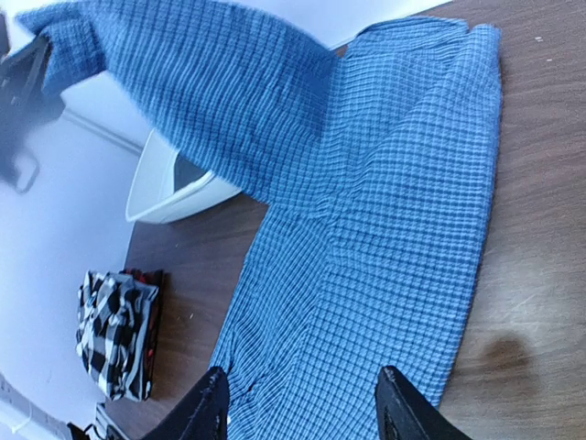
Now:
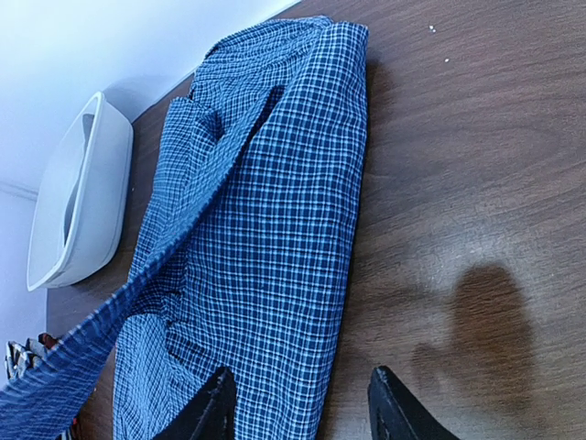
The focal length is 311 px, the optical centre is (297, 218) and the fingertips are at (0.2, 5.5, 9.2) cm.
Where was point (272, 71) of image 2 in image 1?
[424, 52]
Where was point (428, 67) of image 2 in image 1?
[537, 63]
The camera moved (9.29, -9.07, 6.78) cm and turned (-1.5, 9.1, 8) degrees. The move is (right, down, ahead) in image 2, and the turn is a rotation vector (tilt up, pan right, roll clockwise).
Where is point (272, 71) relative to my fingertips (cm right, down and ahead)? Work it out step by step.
Same point in image 1: (424, 52)
Lens distortion: too large to triangulate
Estimated depth ≈ 25.3 cm
Right of the camera ≈ -2.2 cm
Down from the camera ≈ -12.9 cm
Offset = (right, down, depth) − fingertips = (-2.2, -12.9, 25.3) − (0.2, 5.5, 9.2) = (-2.4, -18.4, 16.1) cm
Would the fingertips close on that exact spot? no
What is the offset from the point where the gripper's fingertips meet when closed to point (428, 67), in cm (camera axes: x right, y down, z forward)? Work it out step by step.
Same point in image 1: (537, 63)
Lens distortion: too large to triangulate
Estimated depth ≈ 18.6 cm
Right of the camera ≈ 9.2 cm
Down from the camera ≈ -10.5 cm
Offset = (right, down, depth) − fingertips = (9.2, -10.5, 18.6) − (0.2, 5.5, 9.2) = (9.0, -16.0, 9.4) cm
Would the fingertips close on that exact spot? no
